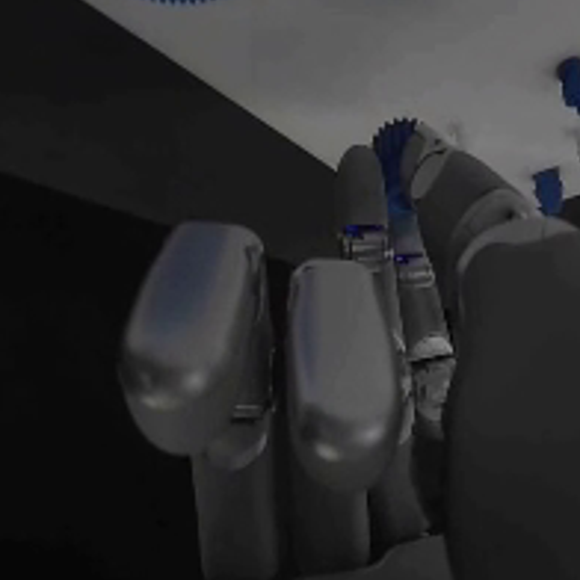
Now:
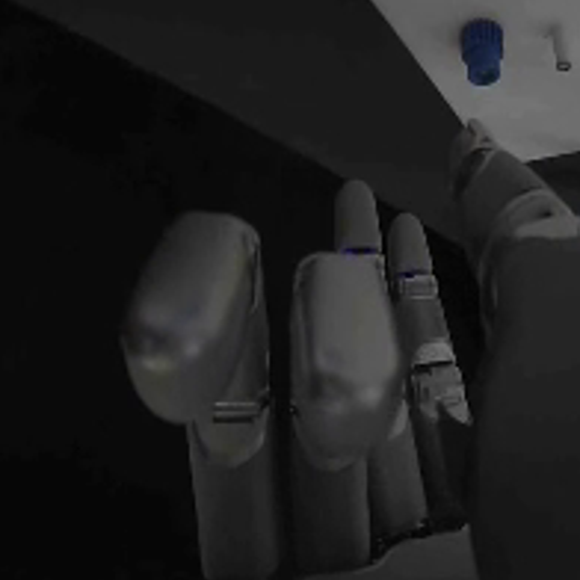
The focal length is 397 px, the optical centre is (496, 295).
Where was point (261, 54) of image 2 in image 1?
[201, 182]
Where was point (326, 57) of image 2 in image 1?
[259, 177]
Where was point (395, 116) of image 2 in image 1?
[332, 212]
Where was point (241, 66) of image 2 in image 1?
[185, 192]
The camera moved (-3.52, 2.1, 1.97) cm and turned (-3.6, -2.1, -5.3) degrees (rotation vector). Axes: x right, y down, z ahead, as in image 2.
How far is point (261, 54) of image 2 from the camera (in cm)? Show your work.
Same point in image 1: (201, 182)
Lens distortion: too large to triangulate
Depth ≈ 17.0 cm
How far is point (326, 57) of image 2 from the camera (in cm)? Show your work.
Same point in image 1: (259, 177)
Lens distortion: too large to triangulate
Depth ≈ 18.5 cm
